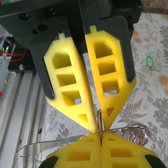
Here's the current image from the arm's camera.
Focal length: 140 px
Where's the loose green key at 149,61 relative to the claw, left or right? right
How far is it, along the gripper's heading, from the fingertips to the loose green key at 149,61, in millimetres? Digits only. 363
